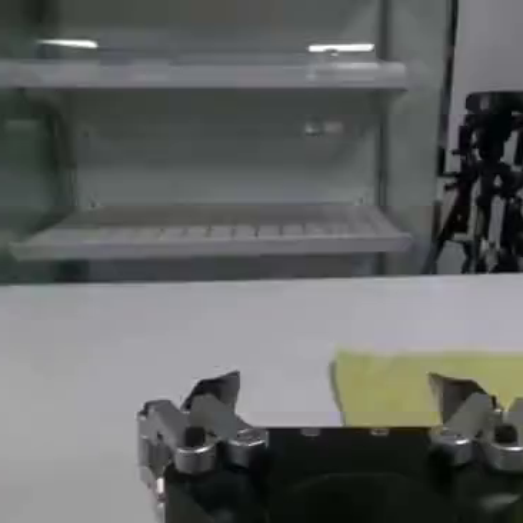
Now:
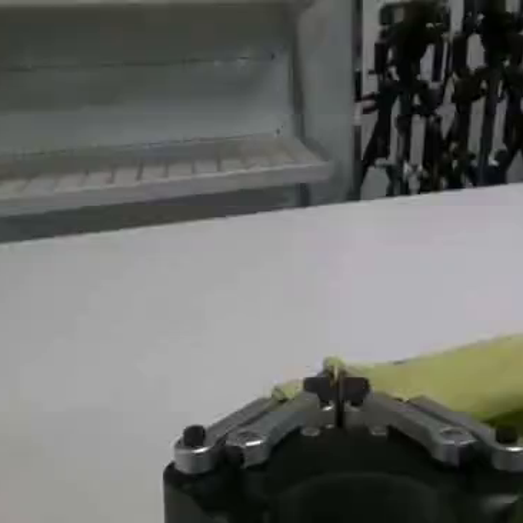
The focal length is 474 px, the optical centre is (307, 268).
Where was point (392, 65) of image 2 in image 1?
[475, 147]
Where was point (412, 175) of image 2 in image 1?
[489, 252]
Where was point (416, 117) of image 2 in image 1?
[496, 198]
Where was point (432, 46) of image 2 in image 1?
[516, 132]
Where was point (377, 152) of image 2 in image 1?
[456, 227]
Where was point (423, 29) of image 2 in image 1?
[509, 116]
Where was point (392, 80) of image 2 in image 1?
[474, 161]
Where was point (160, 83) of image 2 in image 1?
[259, 152]
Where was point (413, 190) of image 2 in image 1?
[489, 267]
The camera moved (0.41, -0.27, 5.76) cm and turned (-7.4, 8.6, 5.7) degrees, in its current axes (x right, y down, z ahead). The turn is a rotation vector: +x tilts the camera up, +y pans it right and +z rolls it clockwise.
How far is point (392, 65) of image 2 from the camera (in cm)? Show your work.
Same point in image 1: (475, 147)
Lens distortion: small
Without the rotation = (475, 147) rotated by (7.4, -8.6, -5.7) degrees = (388, 72)
Shift in y = 72 - 65 = 7 px, too small to triangulate
Estimated depth ≈ 120.0 cm
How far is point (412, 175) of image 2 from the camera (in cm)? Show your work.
Same point in image 1: (489, 252)
Lens distortion: small
Without the rotation = (489, 252) rotated by (7.4, -8.6, -5.7) degrees = (408, 178)
Shift in x = 408 - 412 = -4 px, too small to triangulate
Estimated depth ≈ 118.6 cm
